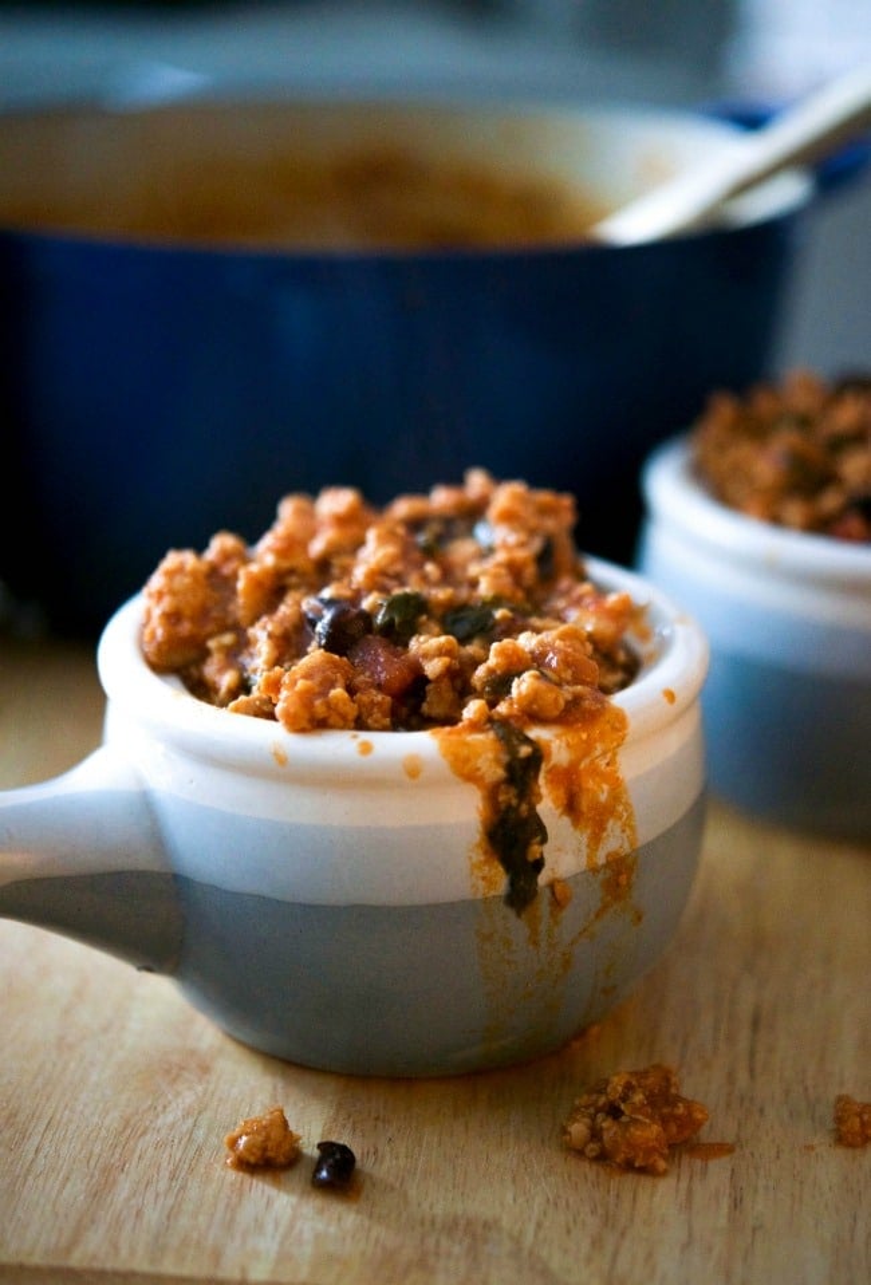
What's the camera's distance to the soup crock at pixel (x=771, y=650)? Measure in inches. Number only.
Answer: 21.9
At what distance from the camera does the crumb on board at pixel (x=633, y=1119) appear? Measure in inches. Number only.
Answer: 17.9
For this image, is the spot at pixel (x=282, y=579) less than 10 inches away from the camera? Reply YES or NO.
Answer: NO
What is the distance between the spot at pixel (x=504, y=501) and the soup crock at pixel (x=771, y=650), measured point to point? Measure in inches. Number only.
Answer: 3.3
How far from the camera would you say the ceramic crock rim at pixel (x=343, y=751) is? Measure in inches. Number only.
Answer: 17.1
Would you say the spot at pixel (x=654, y=416) or the spot at pixel (x=397, y=1099) is farther from the camera?
Answer: spot at pixel (x=654, y=416)
Kindly provide the distance between the crumb on board at pixel (x=633, y=1119) and the ceramic crock rim at pixel (x=343, y=751). Measure in inches. Number only.
Answer: 3.5
Give me the range from the camera to the spot at pixel (x=504, y=501). Measure in inches. Number only.
Answer: 20.0
